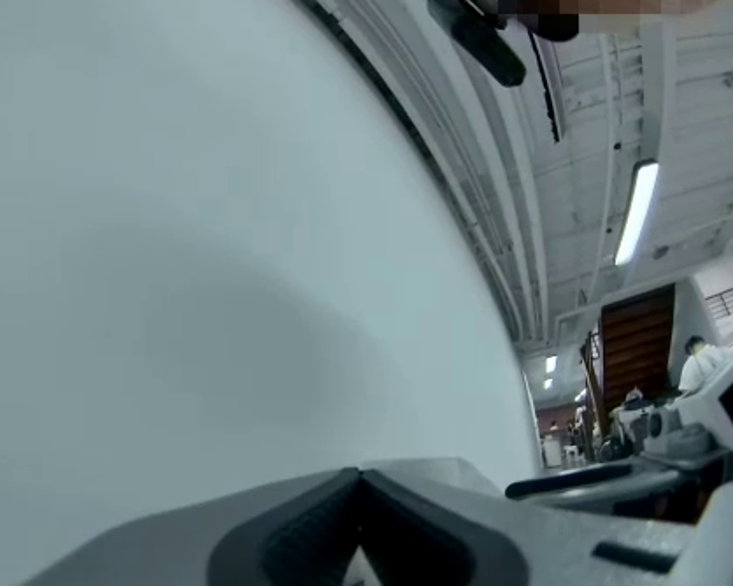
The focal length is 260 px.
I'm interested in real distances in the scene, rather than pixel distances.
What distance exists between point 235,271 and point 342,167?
0.289 meters

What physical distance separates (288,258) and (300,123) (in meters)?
0.236

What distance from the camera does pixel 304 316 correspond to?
0.204 metres

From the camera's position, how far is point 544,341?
134.80 inches

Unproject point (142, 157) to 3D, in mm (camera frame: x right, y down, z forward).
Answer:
(-140, -92, 134)

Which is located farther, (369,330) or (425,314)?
(425,314)

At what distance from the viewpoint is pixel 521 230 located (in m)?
1.865

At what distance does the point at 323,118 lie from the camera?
1.347 feet

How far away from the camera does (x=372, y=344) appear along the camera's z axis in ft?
0.895

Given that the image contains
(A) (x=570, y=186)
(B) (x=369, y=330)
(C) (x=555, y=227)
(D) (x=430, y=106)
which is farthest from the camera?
(C) (x=555, y=227)

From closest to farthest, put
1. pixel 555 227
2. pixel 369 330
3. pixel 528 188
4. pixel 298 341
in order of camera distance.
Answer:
1. pixel 298 341
2. pixel 369 330
3. pixel 528 188
4. pixel 555 227

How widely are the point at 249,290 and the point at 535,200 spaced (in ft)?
6.252

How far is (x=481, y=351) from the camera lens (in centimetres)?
83.4

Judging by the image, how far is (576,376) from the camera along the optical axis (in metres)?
4.040

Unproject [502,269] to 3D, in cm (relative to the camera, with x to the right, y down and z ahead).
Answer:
(122.7, -24.1, 227.3)

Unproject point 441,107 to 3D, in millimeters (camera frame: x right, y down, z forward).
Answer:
(362, -929, 1193)

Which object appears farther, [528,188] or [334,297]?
[528,188]

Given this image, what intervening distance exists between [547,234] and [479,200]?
38.42 inches

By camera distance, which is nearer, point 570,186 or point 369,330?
point 369,330

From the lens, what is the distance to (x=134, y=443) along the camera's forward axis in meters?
0.080

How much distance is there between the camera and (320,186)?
30.7cm

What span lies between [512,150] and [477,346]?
1153mm

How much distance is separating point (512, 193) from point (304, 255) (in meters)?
1.838
